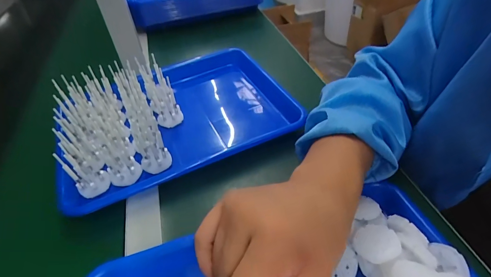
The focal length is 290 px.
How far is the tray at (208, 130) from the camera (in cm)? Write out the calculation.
Edges: (57, 204), (300, 105)
Physical span ≈ 40.0 cm
Span in the image = √((300 − 57)² + (204 − 105)²) = 262 px
Depth = focal length × physical span ÷ span in the image = 290 × 40.0 ÷ 262 = 44.3 cm
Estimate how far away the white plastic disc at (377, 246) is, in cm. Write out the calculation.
Edges: (352, 244), (400, 244)
Physical span ≈ 4.4 cm
Span in the image = 400 − 352 = 48 px
Depth = focal length × physical span ÷ span in the image = 290 × 4.4 ÷ 48 = 26.6 cm
